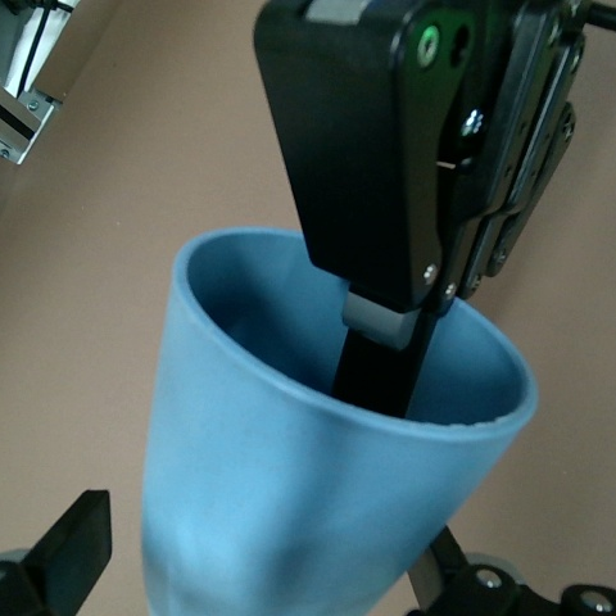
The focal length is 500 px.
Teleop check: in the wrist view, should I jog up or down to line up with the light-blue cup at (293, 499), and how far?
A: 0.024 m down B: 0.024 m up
B
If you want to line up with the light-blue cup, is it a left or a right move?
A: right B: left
A
